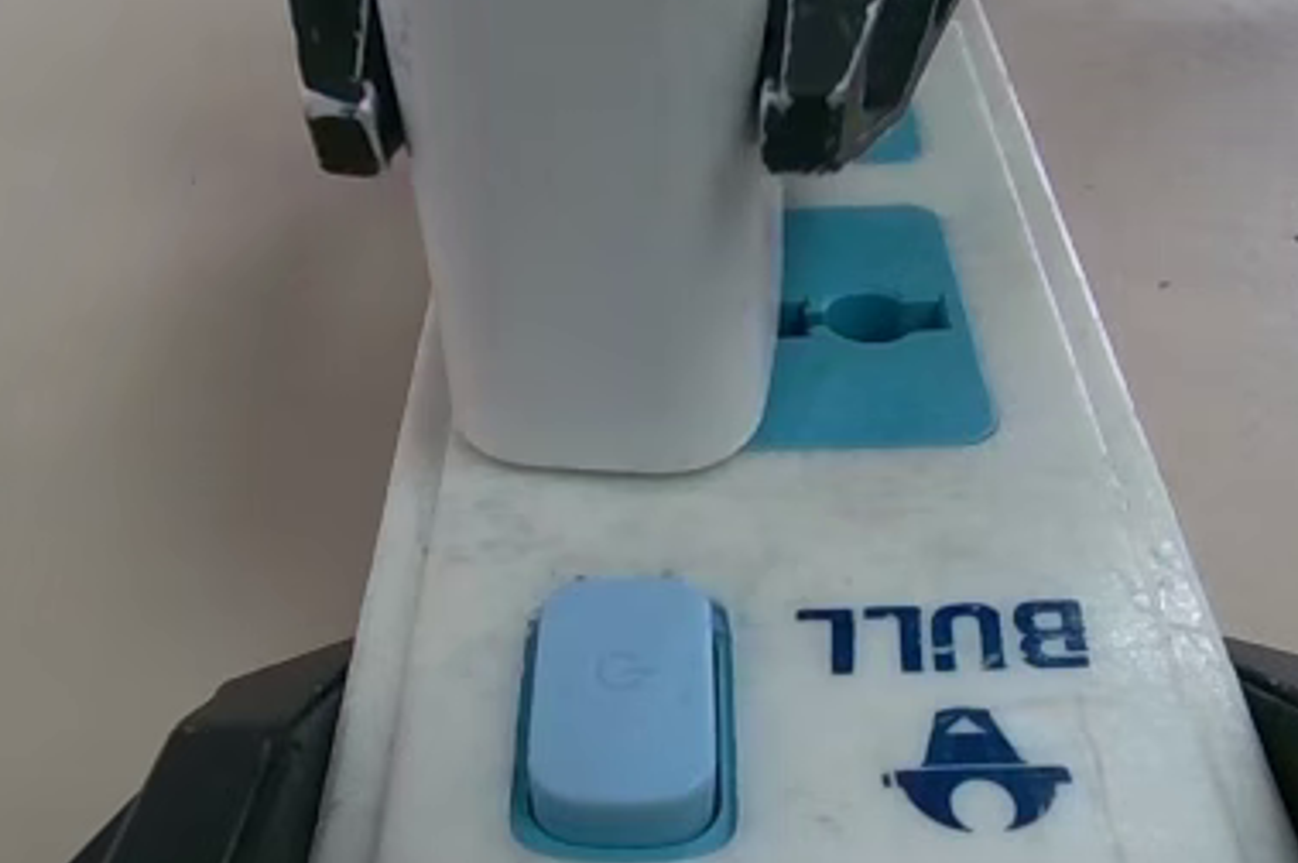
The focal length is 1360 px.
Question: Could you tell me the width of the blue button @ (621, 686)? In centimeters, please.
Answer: 1.1 cm

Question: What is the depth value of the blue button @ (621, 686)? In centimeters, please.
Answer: 8.1 cm

